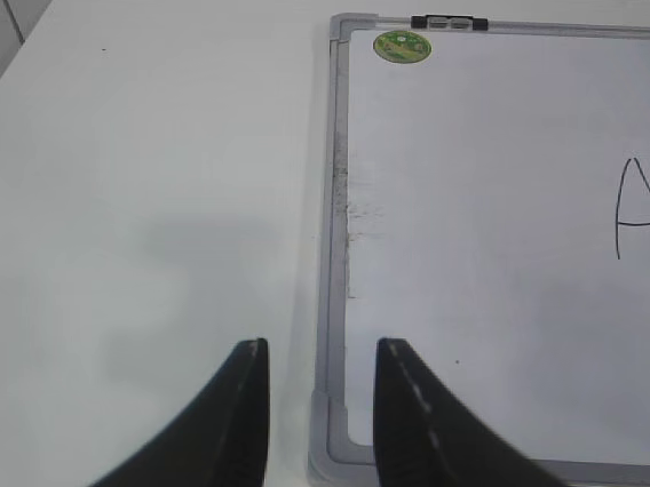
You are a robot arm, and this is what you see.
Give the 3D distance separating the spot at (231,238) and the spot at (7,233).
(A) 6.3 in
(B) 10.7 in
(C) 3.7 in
A
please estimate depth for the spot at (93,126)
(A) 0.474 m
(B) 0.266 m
A
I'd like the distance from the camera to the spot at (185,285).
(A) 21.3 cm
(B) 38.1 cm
B
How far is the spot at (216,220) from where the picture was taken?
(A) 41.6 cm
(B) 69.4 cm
A
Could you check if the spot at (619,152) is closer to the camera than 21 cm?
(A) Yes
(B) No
B
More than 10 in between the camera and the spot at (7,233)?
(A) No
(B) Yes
B
